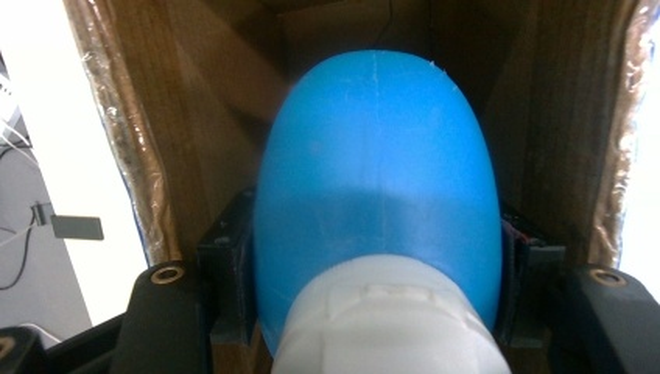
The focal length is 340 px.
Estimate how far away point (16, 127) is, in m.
1.119
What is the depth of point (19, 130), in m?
1.121
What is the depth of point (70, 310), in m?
1.386
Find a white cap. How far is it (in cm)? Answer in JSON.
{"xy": [383, 318], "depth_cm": 5.5}
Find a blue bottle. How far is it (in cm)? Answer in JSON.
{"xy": [377, 183], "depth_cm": 7.0}
